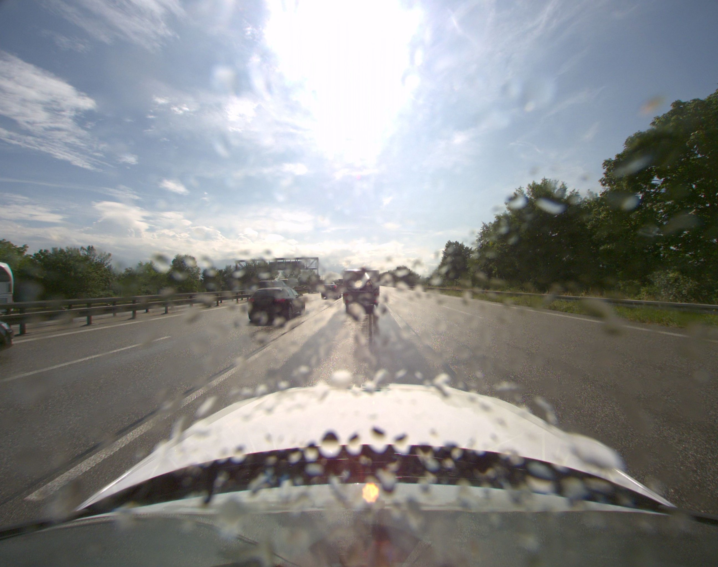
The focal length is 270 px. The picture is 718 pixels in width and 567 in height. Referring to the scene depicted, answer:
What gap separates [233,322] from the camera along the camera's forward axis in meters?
10.9

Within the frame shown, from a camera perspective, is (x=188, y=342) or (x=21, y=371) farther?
(x=188, y=342)

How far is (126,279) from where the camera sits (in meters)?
43.2

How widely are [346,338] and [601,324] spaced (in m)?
9.09

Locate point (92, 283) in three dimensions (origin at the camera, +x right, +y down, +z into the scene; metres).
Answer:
(-32.75, 0.24, 32.36)

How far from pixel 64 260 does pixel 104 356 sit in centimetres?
3953

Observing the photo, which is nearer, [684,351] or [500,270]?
[684,351]

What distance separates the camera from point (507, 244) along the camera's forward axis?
84.0 ft

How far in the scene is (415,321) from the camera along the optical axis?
10.6 meters

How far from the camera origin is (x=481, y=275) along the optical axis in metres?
35.5

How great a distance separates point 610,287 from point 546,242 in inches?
292

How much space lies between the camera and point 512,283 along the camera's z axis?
1092 inches

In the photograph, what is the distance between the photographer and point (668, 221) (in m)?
14.9

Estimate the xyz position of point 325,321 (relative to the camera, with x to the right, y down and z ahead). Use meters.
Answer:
(-1.56, 1.59, 11.03)

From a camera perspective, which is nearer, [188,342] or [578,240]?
[188,342]

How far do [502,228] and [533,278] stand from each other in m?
5.01

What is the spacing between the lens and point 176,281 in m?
52.5

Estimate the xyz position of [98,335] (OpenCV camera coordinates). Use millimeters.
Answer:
(-8263, 1648, 8349)

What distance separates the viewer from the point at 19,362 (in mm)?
5416

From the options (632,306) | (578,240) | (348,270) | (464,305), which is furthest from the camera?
(578,240)

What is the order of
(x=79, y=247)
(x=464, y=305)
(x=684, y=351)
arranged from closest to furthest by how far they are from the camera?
(x=684, y=351) → (x=464, y=305) → (x=79, y=247)

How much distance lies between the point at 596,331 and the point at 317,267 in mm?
60577

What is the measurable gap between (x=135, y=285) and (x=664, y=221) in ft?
206
